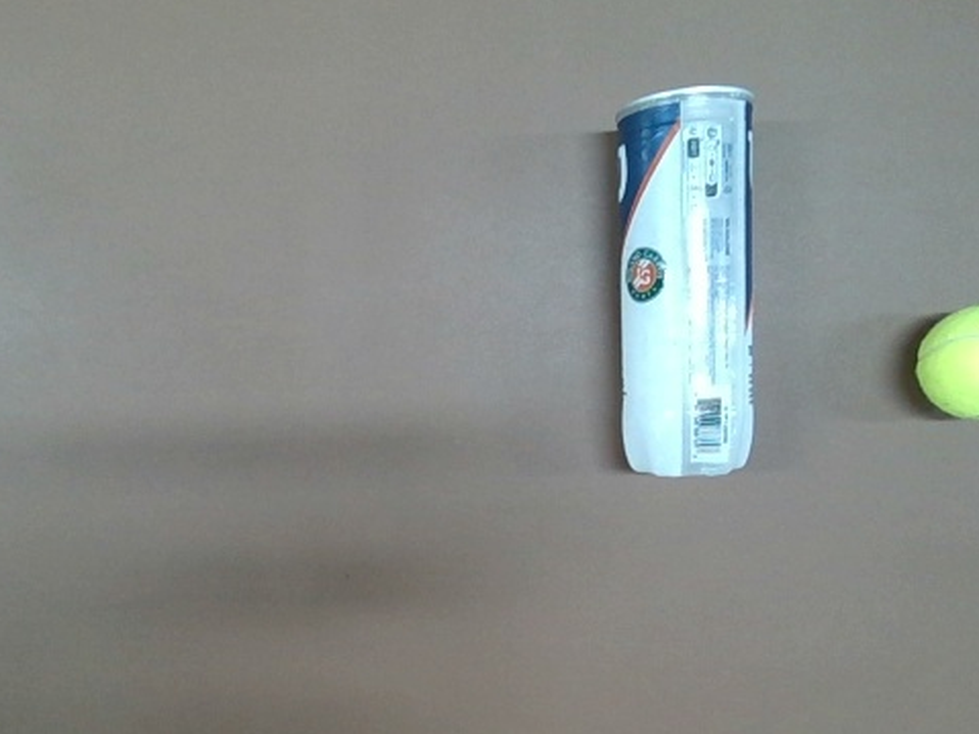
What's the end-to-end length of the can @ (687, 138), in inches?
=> 8.2in.
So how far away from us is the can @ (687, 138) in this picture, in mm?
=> 419mm.
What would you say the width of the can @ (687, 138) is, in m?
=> 0.070m.
